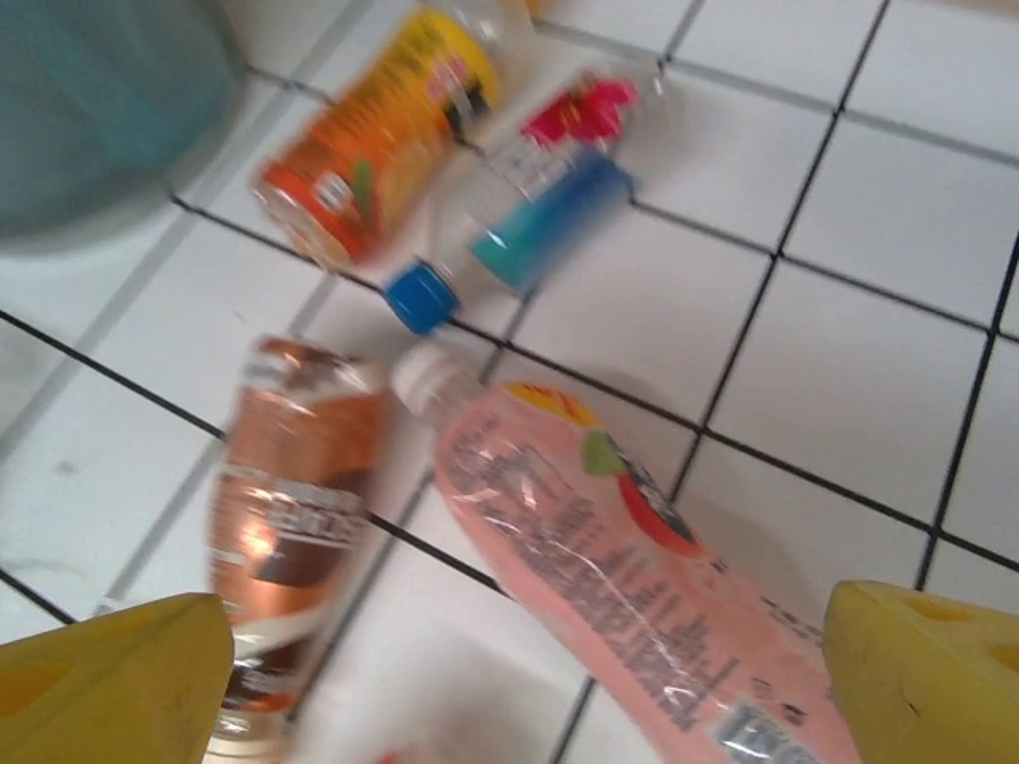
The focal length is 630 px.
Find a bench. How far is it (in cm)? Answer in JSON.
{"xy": [892, 285], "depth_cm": 29.5}
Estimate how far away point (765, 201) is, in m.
0.319
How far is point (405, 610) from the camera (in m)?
0.262
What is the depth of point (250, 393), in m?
0.239
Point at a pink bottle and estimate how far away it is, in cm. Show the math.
Pixel: (613, 557)
Edge pixels: (557, 638), (677, 513)
Apparent span = sqrt((677 - 557)^2 + (638 - 513)^2) = 173 px
Real span: about 5.9 cm
Distance = focal length * real span / apparent span = 630 * 5.9 / 173 = 21.5 cm
